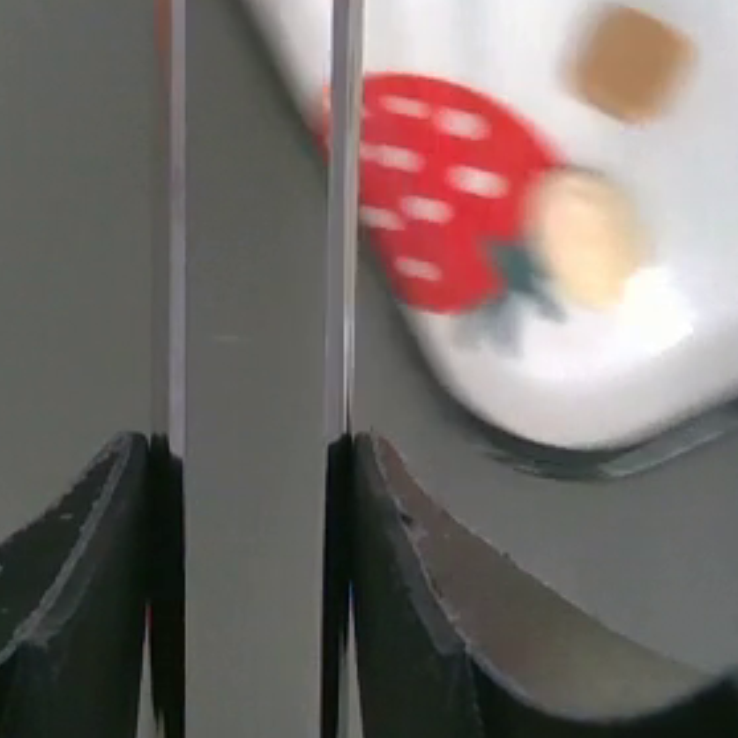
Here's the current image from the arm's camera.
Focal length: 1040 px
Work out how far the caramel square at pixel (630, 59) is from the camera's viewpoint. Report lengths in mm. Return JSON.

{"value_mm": 277}

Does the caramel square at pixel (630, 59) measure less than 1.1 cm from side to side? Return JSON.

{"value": false}

